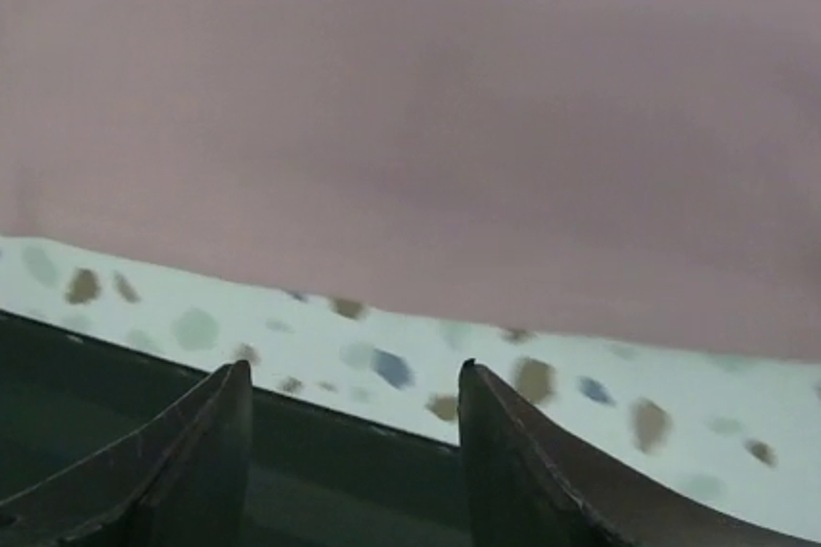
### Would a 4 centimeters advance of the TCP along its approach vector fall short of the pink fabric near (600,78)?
yes

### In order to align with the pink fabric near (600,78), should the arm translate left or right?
right

